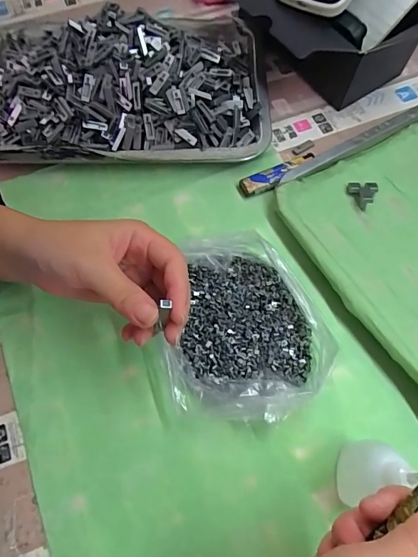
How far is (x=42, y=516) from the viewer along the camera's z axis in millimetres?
270

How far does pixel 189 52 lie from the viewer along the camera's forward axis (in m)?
0.412

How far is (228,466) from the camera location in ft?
0.933

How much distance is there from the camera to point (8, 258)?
27.8 centimetres

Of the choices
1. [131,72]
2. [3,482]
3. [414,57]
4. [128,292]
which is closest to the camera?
[128,292]

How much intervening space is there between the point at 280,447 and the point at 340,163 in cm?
27.0

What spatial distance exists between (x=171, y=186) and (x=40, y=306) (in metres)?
0.169

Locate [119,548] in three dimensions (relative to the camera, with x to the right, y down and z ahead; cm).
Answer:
(-6.0, 18.1, 26.3)

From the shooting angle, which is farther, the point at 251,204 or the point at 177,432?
the point at 251,204

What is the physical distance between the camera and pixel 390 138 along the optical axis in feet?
1.358

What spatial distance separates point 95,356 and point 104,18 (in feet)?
1.127

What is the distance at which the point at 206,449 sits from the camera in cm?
28.9

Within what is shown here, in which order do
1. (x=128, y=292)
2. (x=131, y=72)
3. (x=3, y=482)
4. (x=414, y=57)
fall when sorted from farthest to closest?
(x=414, y=57), (x=131, y=72), (x=3, y=482), (x=128, y=292)

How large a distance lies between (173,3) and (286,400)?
55.8cm

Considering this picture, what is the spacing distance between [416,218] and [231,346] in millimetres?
223

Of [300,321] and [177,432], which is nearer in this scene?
[177,432]

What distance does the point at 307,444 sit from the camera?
292mm

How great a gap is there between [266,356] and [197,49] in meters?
0.323

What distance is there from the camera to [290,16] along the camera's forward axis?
0.424 meters

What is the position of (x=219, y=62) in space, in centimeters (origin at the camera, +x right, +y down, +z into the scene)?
(1.2, -23.8, 45.1)

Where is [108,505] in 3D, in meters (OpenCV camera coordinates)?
(-0.070, 0.159, 0.274)

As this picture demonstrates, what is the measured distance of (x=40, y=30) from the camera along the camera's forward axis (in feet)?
1.609

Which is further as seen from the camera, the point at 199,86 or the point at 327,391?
the point at 199,86
